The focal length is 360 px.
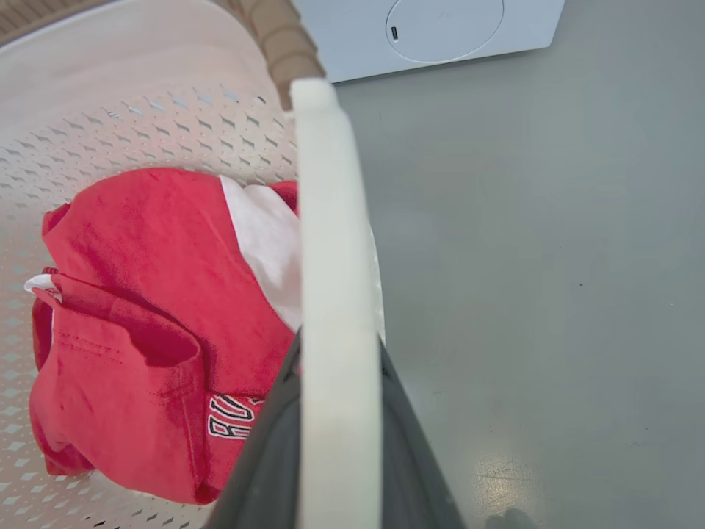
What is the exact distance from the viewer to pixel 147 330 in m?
0.188

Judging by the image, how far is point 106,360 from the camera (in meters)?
0.185

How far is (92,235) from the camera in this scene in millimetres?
202

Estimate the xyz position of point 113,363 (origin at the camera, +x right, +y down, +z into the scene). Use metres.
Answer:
(-0.128, 0.053, 0.183)

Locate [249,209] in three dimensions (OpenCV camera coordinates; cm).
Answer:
(-5.4, -2.8, 18.9)

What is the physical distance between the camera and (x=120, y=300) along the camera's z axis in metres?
0.196

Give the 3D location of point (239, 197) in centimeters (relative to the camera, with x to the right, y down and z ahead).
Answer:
(-6.0, -3.5, 19.1)

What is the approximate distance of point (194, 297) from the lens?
18.7cm

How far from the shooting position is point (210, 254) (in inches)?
7.39

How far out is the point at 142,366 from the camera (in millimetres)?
173

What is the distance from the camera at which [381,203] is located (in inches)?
14.80

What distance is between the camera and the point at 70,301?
0.203 m
